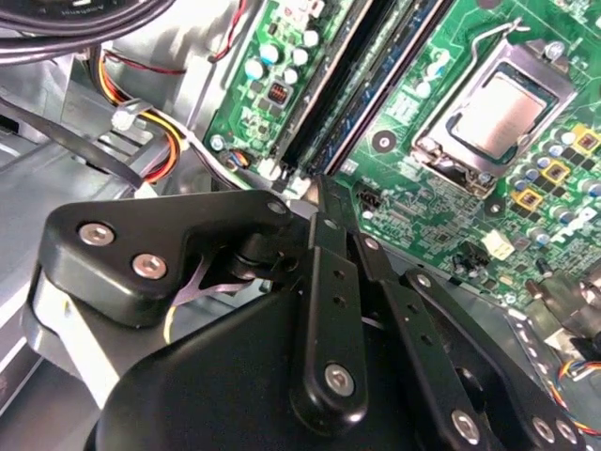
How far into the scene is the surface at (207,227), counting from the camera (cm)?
9.5 centimetres
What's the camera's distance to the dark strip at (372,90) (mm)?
170 millimetres
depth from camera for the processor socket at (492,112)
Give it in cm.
17.3 centimetres
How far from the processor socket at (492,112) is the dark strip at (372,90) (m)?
0.058 metres
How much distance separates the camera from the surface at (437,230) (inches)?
8.5 inches
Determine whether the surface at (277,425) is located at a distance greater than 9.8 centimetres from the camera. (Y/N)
N
